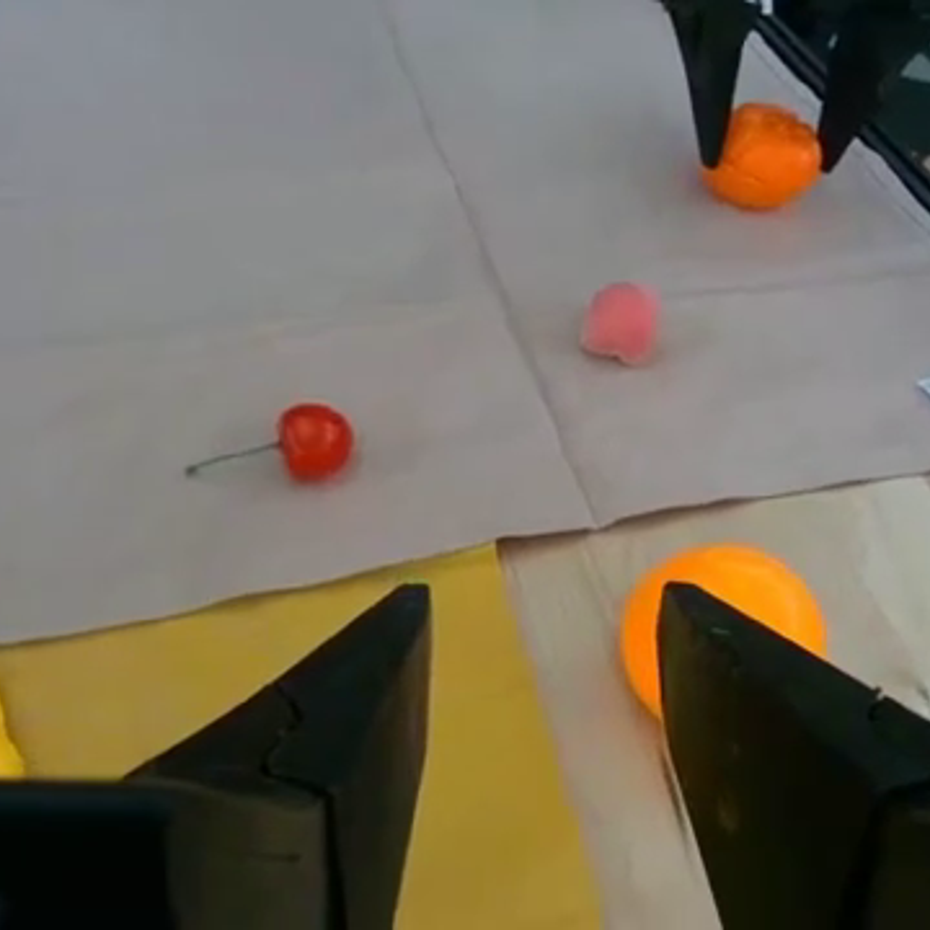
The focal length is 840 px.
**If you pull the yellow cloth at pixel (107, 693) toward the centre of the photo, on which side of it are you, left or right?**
Right.

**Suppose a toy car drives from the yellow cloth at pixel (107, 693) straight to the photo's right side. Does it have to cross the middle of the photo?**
Yes.

